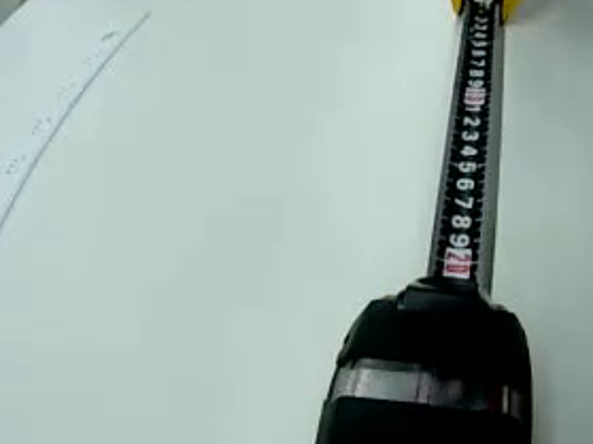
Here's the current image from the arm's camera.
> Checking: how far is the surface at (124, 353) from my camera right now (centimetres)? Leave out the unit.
21.3
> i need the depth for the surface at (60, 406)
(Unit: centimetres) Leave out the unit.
21.0
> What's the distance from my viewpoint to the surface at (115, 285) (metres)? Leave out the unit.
0.239
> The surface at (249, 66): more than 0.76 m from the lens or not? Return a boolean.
false
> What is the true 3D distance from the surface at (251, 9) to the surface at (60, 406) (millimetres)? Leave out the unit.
338
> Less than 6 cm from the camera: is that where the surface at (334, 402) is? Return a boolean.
false
